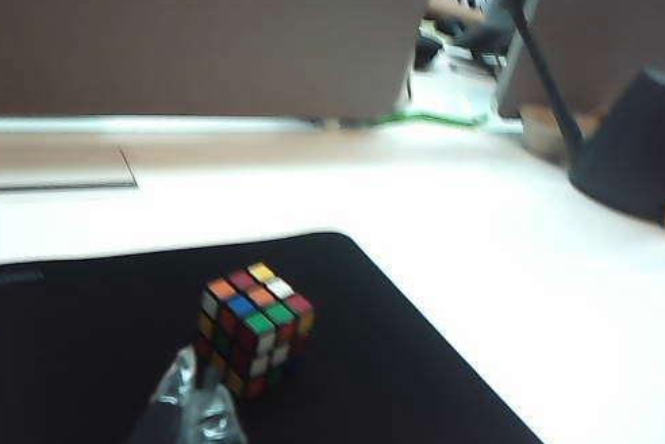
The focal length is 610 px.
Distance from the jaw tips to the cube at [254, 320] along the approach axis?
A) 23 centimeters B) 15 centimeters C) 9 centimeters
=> A) 23 centimeters
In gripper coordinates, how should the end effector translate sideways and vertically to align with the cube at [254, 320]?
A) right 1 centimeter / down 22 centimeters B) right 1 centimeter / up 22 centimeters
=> A) right 1 centimeter / down 22 centimeters
